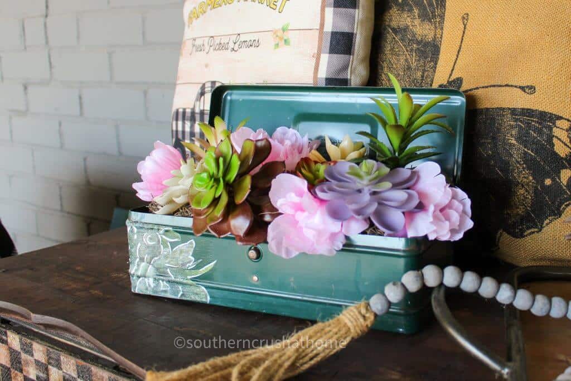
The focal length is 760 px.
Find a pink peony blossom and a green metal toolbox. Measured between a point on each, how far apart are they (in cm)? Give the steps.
Pink peony blossom: at (305, 221), depth ≈ 83.6 cm
Green metal toolbox: at (300, 273), depth ≈ 88.8 cm
Difference in the image plane ≈ 6.2 cm
Depth difference = 88.8 − 83.6 = 5.2 cm
Straight-line distance = √(difference in the image plane² + depth difference²) = √(6.2² + 5.2²) = 8.1 cm
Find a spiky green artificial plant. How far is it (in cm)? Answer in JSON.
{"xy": [404, 128], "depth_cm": 89.9}
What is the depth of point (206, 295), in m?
0.95
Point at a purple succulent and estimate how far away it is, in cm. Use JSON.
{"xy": [370, 193], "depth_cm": 83.1}
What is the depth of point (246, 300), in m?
0.93
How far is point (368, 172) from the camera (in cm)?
83.1
